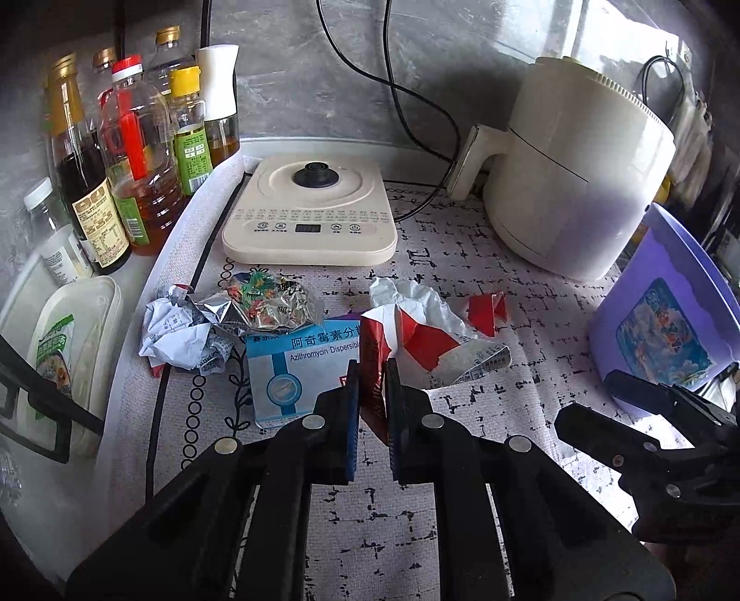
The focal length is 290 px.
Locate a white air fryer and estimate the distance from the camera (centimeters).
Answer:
[569, 170], 21.9 centimeters

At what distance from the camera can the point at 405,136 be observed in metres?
0.383

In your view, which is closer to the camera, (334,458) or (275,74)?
(334,458)

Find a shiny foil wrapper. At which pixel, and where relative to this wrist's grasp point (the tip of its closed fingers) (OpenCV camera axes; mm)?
(273, 301), offset (-69, -31, 68)

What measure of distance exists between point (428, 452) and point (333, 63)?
425mm

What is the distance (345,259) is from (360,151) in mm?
229

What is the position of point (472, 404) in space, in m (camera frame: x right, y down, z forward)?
(0.078, 0.082, 0.194)

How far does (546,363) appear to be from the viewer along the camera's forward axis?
0.736 feet

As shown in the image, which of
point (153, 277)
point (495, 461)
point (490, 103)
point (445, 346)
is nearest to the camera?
point (495, 461)

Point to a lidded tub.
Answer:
[69,351]

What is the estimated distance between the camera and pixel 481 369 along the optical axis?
0.117 metres

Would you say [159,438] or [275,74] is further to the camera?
[275,74]

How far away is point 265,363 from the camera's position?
0.171m

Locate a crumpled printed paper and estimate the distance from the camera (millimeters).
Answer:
(175,333), 148 millimeters

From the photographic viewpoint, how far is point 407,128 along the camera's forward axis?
0.360 metres

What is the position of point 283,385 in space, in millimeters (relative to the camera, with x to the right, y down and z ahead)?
(-53, 55, 164)

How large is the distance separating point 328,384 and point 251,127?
0.385 m

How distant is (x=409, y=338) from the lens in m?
0.130

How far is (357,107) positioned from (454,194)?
0.189 metres

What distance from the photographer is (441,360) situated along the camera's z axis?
12.1cm

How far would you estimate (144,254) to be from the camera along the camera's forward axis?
0.244 metres
